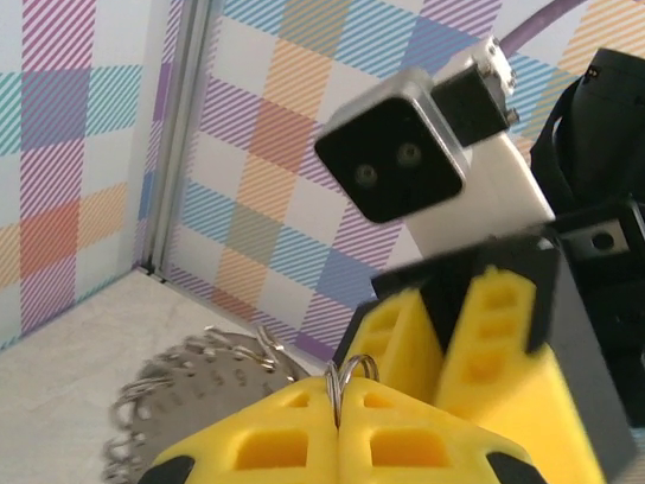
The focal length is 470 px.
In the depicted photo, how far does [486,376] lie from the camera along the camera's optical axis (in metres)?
0.105

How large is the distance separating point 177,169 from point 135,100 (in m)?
0.140

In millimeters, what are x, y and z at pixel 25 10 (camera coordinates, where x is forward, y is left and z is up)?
(439, 282, 220)

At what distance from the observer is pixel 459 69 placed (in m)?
0.140

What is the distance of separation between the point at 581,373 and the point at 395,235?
586 mm

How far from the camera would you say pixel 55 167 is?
0.561 m

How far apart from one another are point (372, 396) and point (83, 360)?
633 mm

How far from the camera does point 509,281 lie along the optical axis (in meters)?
0.126

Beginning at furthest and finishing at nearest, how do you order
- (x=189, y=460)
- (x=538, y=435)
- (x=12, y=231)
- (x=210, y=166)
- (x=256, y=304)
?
(x=256, y=304) → (x=210, y=166) → (x=12, y=231) → (x=538, y=435) → (x=189, y=460)

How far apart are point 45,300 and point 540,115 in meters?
0.698

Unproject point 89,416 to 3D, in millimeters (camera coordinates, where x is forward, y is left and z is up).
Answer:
(552, 272, -204)

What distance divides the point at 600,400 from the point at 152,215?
774 mm

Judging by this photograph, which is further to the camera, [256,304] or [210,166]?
[256,304]

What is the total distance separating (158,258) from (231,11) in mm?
433

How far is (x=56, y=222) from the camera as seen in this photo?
0.603 meters

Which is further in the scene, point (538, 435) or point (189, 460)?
point (538, 435)

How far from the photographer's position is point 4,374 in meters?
0.564

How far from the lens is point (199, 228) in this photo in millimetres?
810

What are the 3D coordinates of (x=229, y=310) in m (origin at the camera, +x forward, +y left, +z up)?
(0.855, 0.168, -0.123)

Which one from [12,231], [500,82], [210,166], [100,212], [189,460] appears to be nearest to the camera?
[189,460]

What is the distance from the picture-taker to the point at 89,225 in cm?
66.6

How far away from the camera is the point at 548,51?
0.532 m

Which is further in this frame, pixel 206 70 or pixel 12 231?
pixel 206 70
